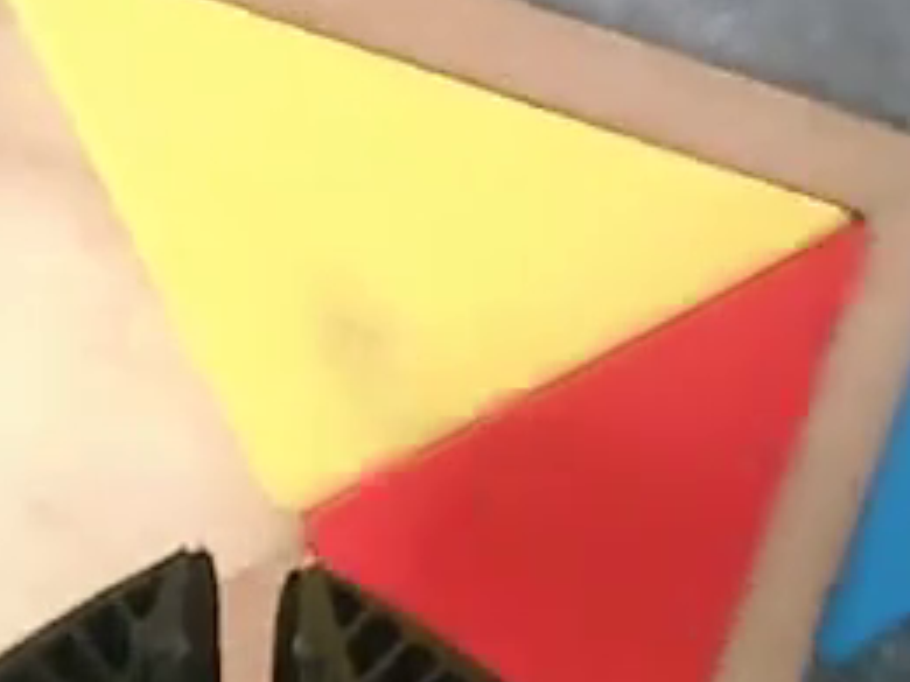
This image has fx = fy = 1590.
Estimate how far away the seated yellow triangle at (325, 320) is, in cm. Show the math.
Real span ~ 4.8 cm
Opposite edges: (269, 491), (411, 63)
Span in the image = sqrt((411 - 269)**2 + (491 - 63)**2) = 451 px
Distance from the camera = focal length * real span / span in the image = 1590 * 4.8 / 451 = 16.9 cm
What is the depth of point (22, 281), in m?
0.17
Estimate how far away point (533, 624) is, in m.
0.17
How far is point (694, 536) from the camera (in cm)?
17.3
